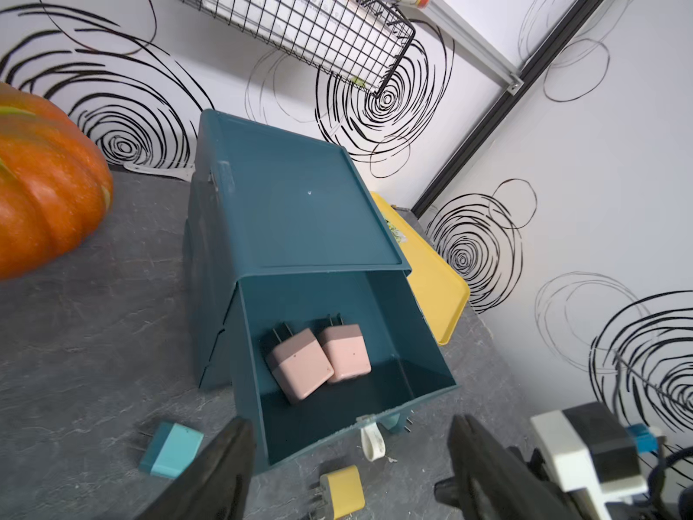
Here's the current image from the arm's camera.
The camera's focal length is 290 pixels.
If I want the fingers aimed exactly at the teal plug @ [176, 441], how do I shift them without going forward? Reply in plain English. Translate 177 millimeters left and 196 millimeters down.
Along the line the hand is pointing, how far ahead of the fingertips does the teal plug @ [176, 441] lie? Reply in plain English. Looks like 125 millimeters.
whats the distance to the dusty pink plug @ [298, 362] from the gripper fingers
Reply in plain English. Close to 155 millimeters.
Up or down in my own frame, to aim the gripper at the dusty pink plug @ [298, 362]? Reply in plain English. Move the gripper down.
